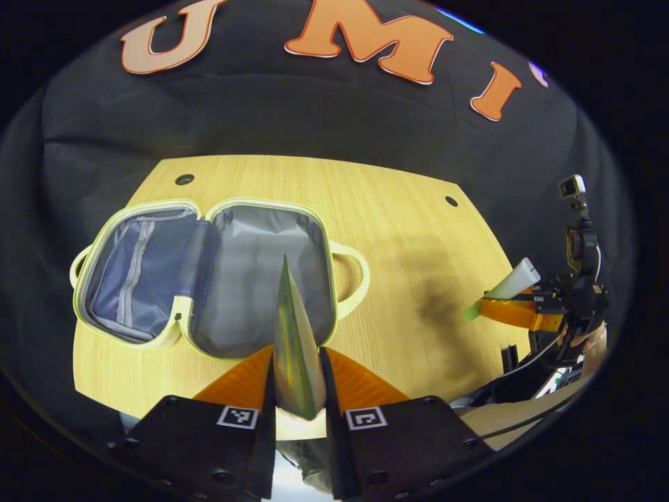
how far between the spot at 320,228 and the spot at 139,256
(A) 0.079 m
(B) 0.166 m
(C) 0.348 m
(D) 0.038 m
(C)
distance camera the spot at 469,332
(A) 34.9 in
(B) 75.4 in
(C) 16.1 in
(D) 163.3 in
(C)
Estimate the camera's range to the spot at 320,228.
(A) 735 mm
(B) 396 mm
(B)
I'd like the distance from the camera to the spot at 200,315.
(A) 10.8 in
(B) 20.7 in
(A)
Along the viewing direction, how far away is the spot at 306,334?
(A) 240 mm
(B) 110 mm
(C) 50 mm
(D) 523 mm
(B)
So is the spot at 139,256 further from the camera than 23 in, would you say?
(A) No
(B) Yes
(A)
